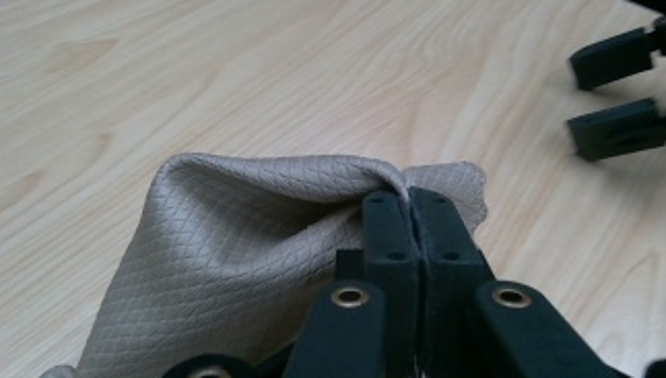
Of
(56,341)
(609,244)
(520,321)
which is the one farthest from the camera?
(609,244)

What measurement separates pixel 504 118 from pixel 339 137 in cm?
9.2

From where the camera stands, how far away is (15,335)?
0.15 meters

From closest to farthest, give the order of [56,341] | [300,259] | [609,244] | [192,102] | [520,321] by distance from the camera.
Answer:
[520,321] < [300,259] < [56,341] < [609,244] < [192,102]

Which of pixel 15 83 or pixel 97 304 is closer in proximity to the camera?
pixel 97 304

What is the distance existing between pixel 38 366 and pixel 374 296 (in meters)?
0.14

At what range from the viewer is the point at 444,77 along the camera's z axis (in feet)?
0.85

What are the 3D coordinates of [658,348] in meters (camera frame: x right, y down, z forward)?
(0.124, 0.061, 0.161)

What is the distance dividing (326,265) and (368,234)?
2.6cm

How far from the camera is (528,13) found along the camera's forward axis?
1.024ft

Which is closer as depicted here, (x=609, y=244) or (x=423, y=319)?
(x=423, y=319)

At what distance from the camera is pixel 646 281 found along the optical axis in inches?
7.04

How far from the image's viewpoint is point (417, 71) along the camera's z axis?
0.26 metres

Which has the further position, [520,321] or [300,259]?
[300,259]

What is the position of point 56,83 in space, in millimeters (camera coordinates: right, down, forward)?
(-141, -54, 236)

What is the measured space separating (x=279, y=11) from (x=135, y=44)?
0.295 ft

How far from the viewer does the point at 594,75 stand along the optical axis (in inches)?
9.75

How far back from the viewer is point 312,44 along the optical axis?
271mm

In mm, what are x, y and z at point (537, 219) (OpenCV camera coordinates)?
(92, 14, 197)

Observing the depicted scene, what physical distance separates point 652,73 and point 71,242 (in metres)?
0.34

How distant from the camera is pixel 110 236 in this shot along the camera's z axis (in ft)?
0.59

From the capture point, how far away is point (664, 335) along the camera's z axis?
0.16 metres

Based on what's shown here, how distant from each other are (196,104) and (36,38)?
0.355 ft
